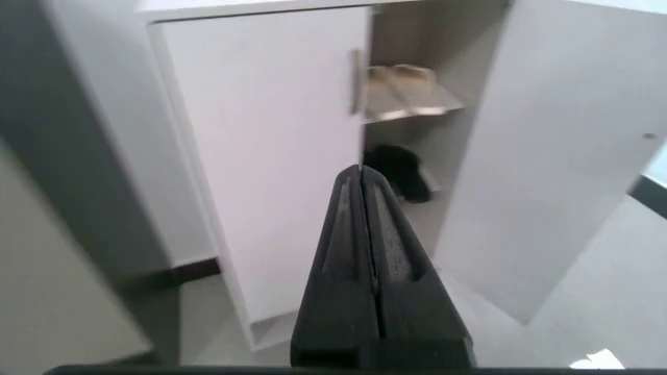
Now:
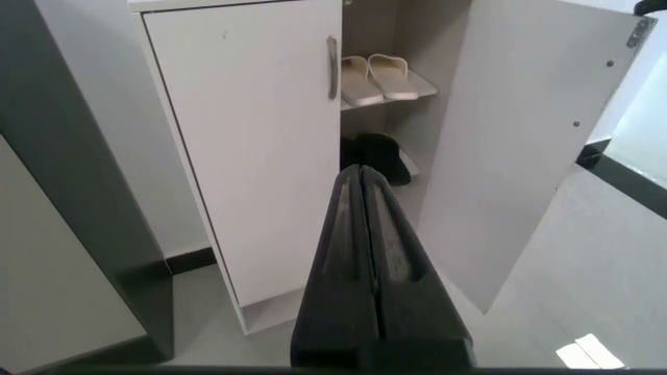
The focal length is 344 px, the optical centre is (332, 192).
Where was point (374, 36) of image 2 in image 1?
[399, 47]
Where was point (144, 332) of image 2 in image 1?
[149, 345]
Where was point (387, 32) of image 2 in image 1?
[412, 43]
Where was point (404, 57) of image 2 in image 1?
[431, 68]
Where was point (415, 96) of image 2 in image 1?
[440, 111]
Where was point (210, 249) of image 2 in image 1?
[216, 258]
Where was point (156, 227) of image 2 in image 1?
[166, 235]
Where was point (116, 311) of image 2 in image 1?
[120, 325]
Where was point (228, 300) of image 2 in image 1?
[236, 313]
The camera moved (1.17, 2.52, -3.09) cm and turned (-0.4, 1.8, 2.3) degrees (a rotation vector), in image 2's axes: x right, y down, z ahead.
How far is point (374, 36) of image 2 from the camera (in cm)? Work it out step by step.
Match in image 1: (399, 47)
Lens distortion: small
With the camera's turn undone = (399, 47) rotated by (0.4, -1.8, -2.3) degrees = (382, 43)
Disparity in x = 382 - 374 = 8 px, too small to triangulate
Depth by eye ≈ 72.6 cm
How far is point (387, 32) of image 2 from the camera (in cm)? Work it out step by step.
Match in image 1: (412, 43)
Lens distortion: small
With the camera's turn undone = (412, 43) rotated by (0.4, -1.8, -2.3) degrees = (395, 38)
Disparity in x = 395 - 387 = 8 px, too small to triangulate
Depth by eye ≈ 72.7 cm
